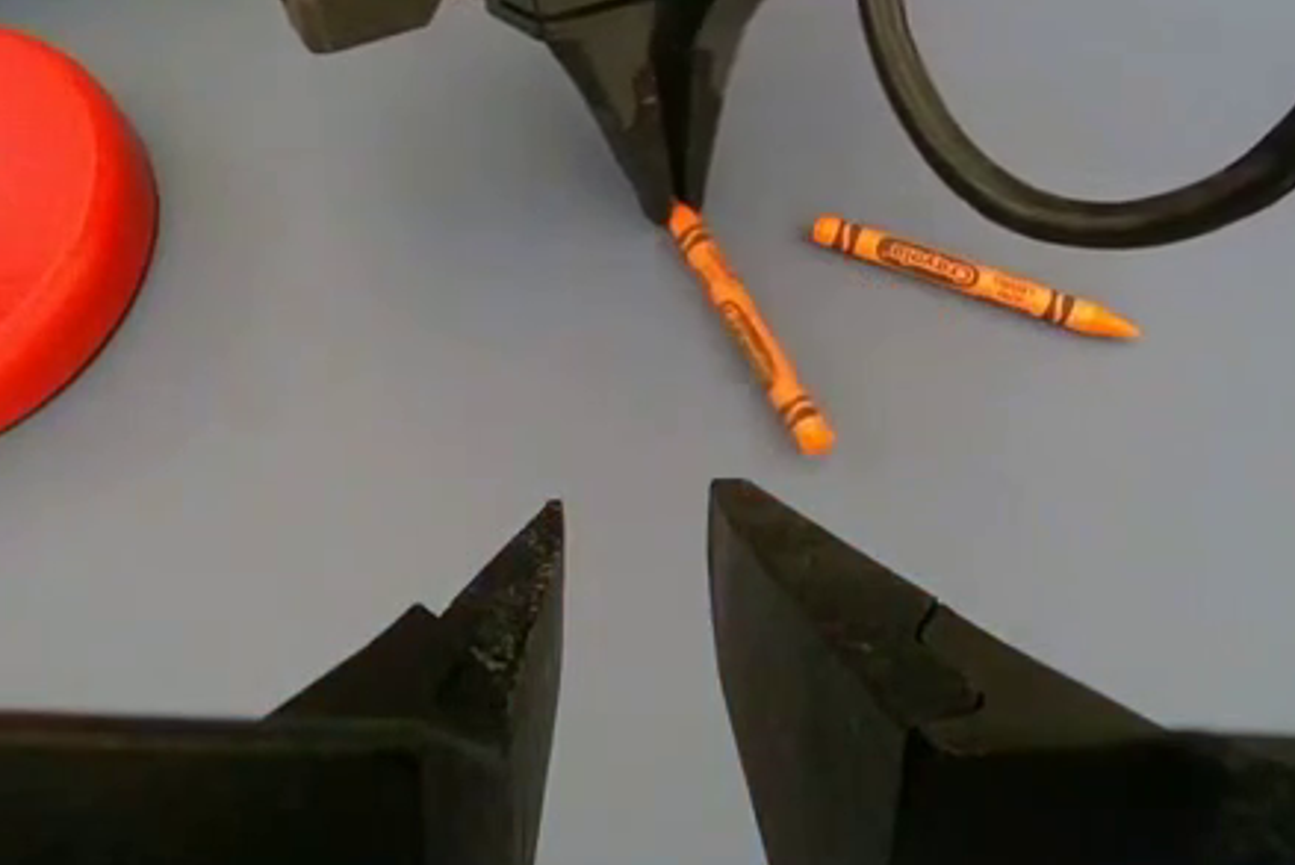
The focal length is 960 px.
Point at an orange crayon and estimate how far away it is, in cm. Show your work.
Position in the image: (862, 243)
Endpoints: (814, 225), (1136, 334)
Size in the image = √((1136 − 814)² + (334 − 225)²) = 340 px
Real size ≈ 9.1 cm
Distance = focal length × real size / size in the image = 960 × 9.1 / 340 = 25.7 cm
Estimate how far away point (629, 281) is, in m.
0.278
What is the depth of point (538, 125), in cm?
30.5
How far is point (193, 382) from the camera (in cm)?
26.9
